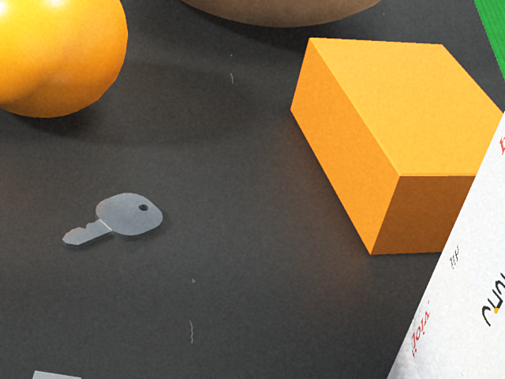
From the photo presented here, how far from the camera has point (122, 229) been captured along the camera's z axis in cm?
31.7

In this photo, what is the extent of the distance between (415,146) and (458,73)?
0.079 m

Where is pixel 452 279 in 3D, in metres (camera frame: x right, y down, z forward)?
(0.053, 0.024, 0.221)

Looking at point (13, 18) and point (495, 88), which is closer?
point (13, 18)

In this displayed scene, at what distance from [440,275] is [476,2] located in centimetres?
314.4

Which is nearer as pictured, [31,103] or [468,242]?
[468,242]

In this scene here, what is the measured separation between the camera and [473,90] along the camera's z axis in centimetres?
38.3

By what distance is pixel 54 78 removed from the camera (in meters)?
0.334

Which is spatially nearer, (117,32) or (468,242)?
(468,242)

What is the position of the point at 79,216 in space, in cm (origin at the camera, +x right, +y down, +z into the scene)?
(-6.7, 1.0, 32.2)

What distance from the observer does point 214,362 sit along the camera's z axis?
278 mm

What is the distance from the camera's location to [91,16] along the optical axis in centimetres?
33.5

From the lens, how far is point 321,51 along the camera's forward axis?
0.383 meters

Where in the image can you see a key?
(117, 221)

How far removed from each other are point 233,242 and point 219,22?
192mm

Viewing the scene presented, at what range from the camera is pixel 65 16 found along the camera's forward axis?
0.329 meters

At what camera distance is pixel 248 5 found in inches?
17.13

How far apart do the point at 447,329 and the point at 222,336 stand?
9.1 cm
